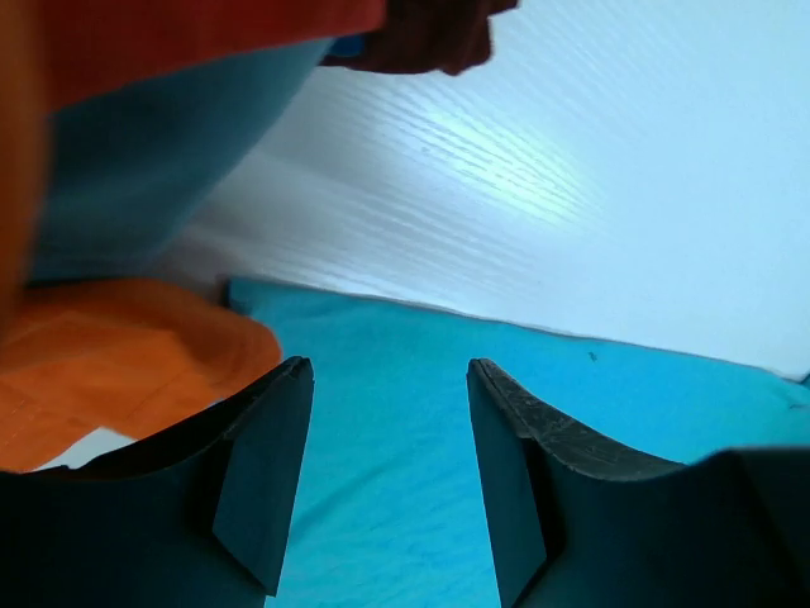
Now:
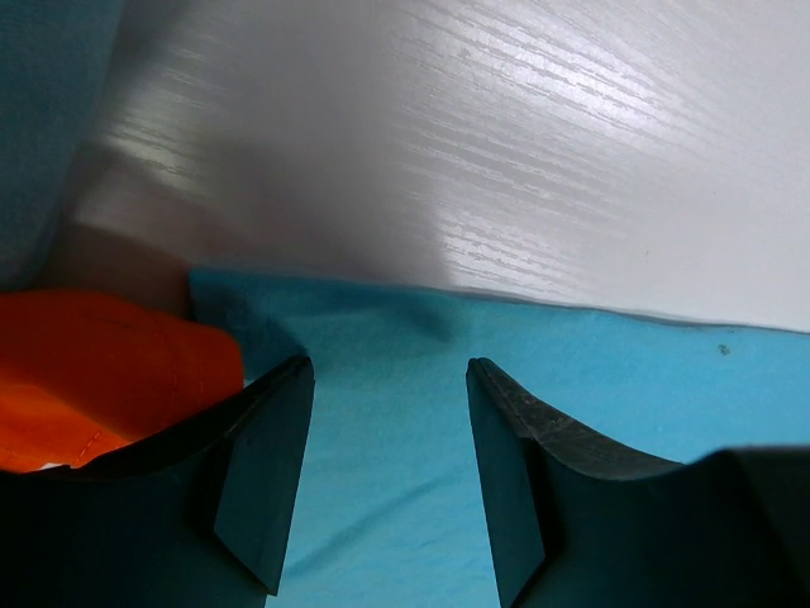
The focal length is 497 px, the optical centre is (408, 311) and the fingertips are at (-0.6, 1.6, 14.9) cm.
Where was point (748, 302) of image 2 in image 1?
[606, 321]
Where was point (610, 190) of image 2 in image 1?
[514, 240]
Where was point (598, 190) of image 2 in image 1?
[506, 240]
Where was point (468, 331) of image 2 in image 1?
[419, 334]
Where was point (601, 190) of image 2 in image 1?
[509, 240]
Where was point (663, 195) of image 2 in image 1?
[548, 244]
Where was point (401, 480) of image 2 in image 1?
[360, 462]
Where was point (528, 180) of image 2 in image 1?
[460, 230]
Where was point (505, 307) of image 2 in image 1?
[444, 317]
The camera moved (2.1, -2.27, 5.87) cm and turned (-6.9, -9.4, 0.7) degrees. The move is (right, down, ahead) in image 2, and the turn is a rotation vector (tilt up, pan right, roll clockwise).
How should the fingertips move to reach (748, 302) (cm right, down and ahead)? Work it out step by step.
In image 1: (606, 321)
Lens distortion: small
Corrected for the turn = (606, 321) rotated by (6.9, 9.4, -0.7) degrees = (709, 256)
Shift in y = 256 - 302 = -46 px
Pixels from centre = 256 - 311 = -55 px
Depth = (focal length × move down - pixels from centre × move ahead) / shift = (497 × (-2.27) - (-55) × 5.87) / (-46) = (-1128.19 - (-322.85)) / (-46) = -805.34 / (-46) = 17.5 cm
Right of the camera = (x - centre x) × depth / focal length = (748 - 408) × 17.5 / 497 = 12.0 cm
Down from the camera = (y - centre y) × depth / focal length = (302 - 311) × 17.5 / 497 = -0.3 cm
Offset = (right, down, depth) - fingertips = (12.0, -0.3, 17.5) - (-0.6, 1.6, 14.9) = (12.6, -1.9, 2.6) cm
If I closed now, would that point be between the fingertips? no
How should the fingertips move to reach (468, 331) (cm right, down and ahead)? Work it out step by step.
In image 1: (419, 334)
Lens distortion: small
Corrected for the turn = (419, 334) rotated by (6.9, 9.4, -0.7) degrees = (502, 273)
Shift in y = 273 - 331 = -58 px
Pixels from centre = 273 - 311 = -38 px
Depth = (focal length × move down - pixels from centre × move ahead) / shift = (497 × (-2.27) - (-38) × 5.87) / (-58) = (-1128.19 - (-223.06)) / (-58) = -905.13 / (-58) = 15.6 cm
Right of the camera = (x - centre x) × depth / focal length = (468 - 408) × 15.6 / 497 = 1.9 cm
Down from the camera = (y - centre y) × depth / focal length = (331 - 311) × 15.6 / 497 = 0.6 cm
Offset = (right, down, depth) - fingertips = (1.9, 0.6, 15.6) - (-0.6, 1.6, 14.9) = (2.5, -1.0, 0.7) cm
If I closed now, would that point be between the fingertips? maybe
